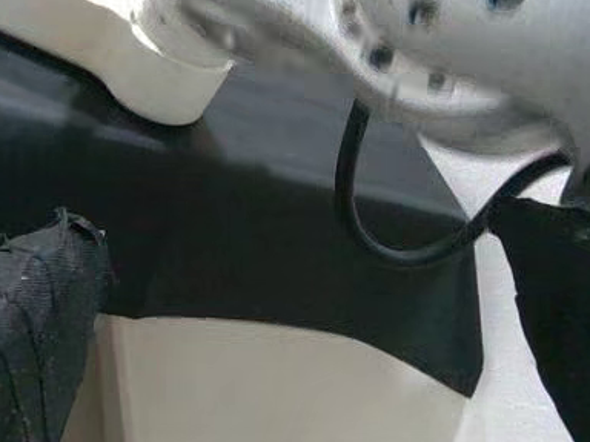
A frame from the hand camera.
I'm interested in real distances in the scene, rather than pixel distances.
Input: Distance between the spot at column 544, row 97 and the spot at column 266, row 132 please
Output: 9.0 inches.
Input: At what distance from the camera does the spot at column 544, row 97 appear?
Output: 4.0 inches.
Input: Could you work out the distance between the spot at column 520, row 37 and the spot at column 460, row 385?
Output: 13.7 inches.
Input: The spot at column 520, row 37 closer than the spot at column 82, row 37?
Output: Yes.
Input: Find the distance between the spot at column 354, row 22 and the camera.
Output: 4.4 inches.
